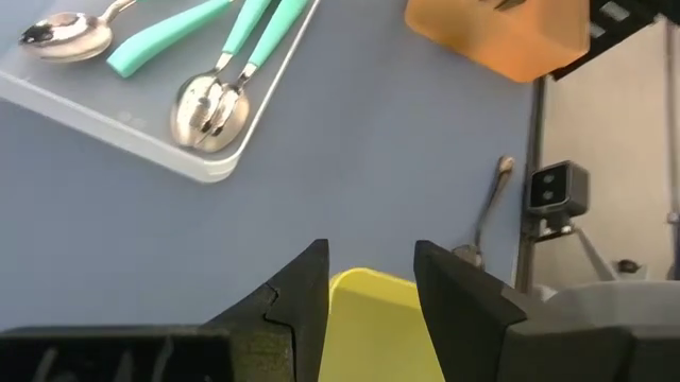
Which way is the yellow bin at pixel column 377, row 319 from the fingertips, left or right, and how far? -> right by 0.017 metres
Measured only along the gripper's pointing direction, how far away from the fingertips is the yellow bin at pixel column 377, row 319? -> roughly 0.124 metres
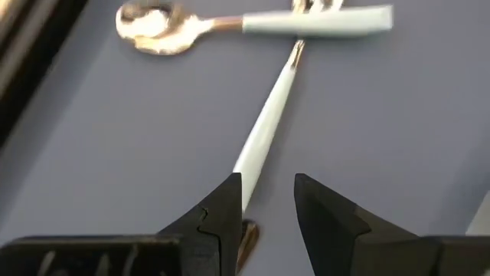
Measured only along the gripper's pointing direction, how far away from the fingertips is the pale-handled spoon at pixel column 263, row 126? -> roughly 0.043 metres
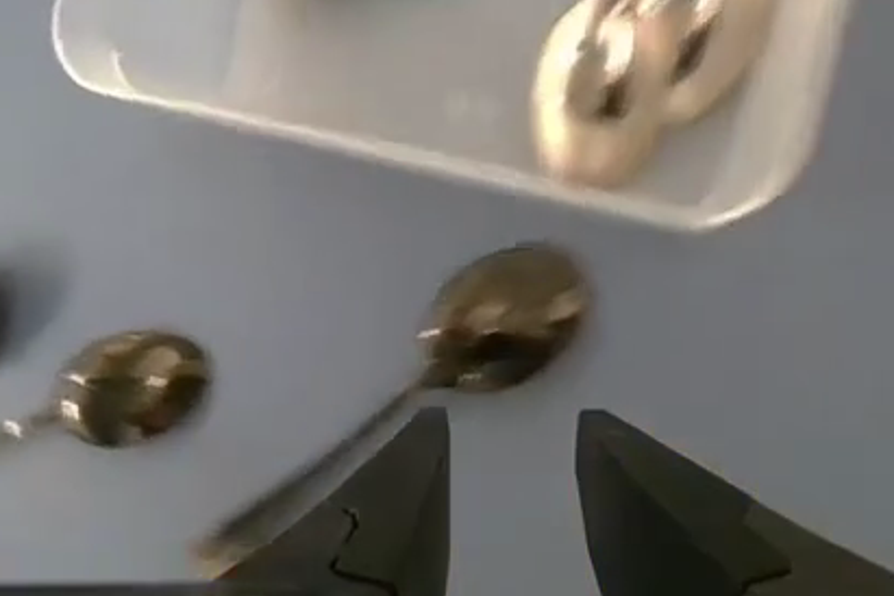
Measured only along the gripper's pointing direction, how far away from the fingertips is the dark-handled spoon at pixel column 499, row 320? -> roughly 0.109 metres
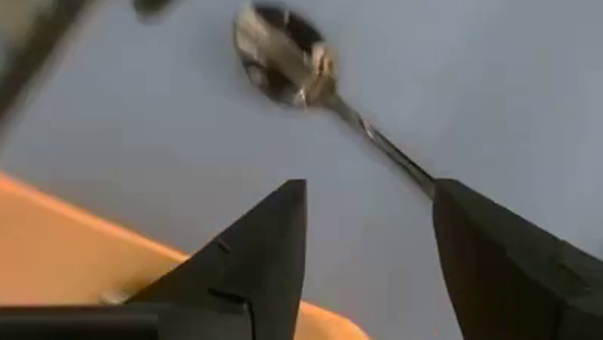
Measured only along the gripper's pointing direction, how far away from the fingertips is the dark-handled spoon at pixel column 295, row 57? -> roughly 0.129 metres
